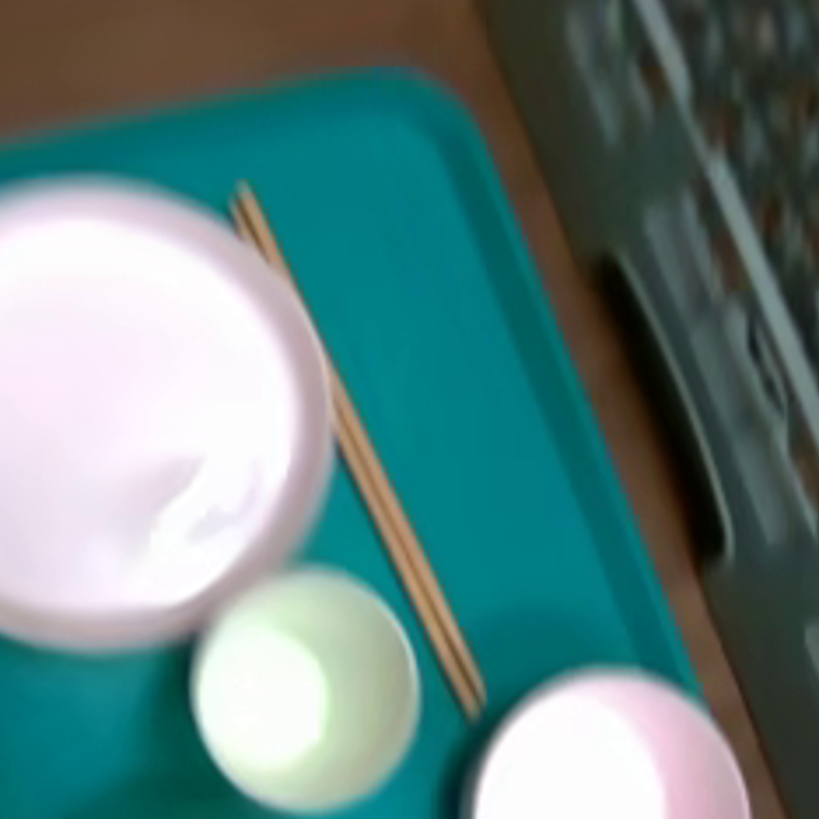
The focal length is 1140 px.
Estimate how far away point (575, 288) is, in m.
0.542
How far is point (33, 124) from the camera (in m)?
0.483
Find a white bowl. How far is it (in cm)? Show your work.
Position in the image: (89, 453)
Edge pixels: (87, 180), (87, 649)
Apparent size = 649 − 180 = 469 px
True size ≈ 18.8 cm
Depth = focal length × true size ÷ apparent size = 1140 × 18.8 ÷ 469 = 45.7 cm
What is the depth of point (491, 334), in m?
0.523
